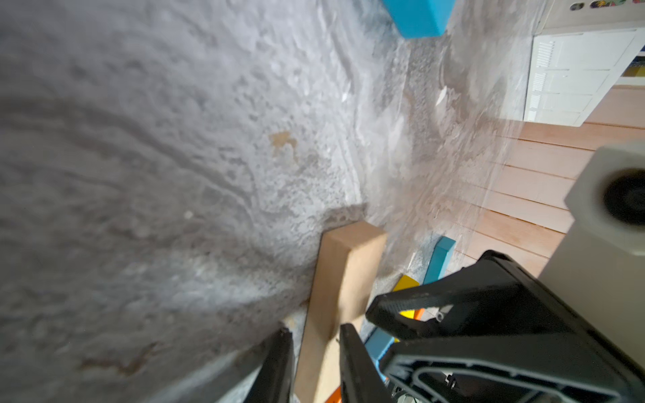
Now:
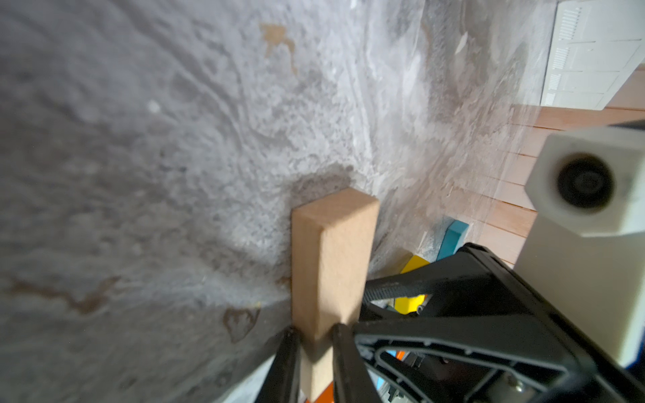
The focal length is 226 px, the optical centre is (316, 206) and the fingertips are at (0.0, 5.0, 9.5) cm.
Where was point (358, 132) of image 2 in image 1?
[350, 189]
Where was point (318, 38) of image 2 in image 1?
[315, 131]
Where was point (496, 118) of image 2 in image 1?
[478, 143]
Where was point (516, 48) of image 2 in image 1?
[494, 84]
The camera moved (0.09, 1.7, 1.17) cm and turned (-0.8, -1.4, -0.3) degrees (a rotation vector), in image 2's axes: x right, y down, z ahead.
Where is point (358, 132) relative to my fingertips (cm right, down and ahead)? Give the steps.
Match in image 1: (350, 189)
Lens distortion: small
Without the rotation = (350, 189) rotated by (0.8, 1.4, 0.3) degrees = (356, 186)
Shift in y = 186 − 132 = 54 px
Pixels from centre = 186 − 206 = -20 px
Depth = (focal length × move down − pixels from centre × move ahead) ÷ shift = (226 × 1.7 − (-20) × 1.17) ÷ 54 = (384.2 − (-23.4)) ÷ 54 = 407.6 ÷ 54 = 7.5 cm
Right of the camera ≈ 1.4 cm
Down from the camera ≈ -2.3 cm
Offset = (right, down, depth) − fingertips = (1.4, -2.3, 7.5) − (0.0, 5.0, 9.5) = (1.4, -7.3, -2.0) cm
Is that point where the fingertips would close? no
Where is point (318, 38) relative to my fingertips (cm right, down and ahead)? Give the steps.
Match in image 1: (315, 131)
Lens distortion: small
Without the rotation = (315, 131) rotated by (0.8, 1.4, 0.3) degrees = (321, 127)
Shift in y = 127 − 38 = 89 px
Pixels from centre = 127 − 206 = -79 px
Depth = (focal length × move down − pixels from centre × move ahead) ÷ shift = (226 × 1.7 − (-79) × 1.17) ÷ 89 = (384.2 − (-92.43)) ÷ 89 = 476.63 ÷ 89 = 5.4 cm
Right of the camera ≈ 0.0 cm
Down from the camera ≈ -3.7 cm
Offset = (right, down, depth) − fingertips = (0.0, -3.7, 5.4) − (0.0, 5.0, 9.5) = (0.0, -8.7, -4.1) cm
Is that point where the fingertips would close? no
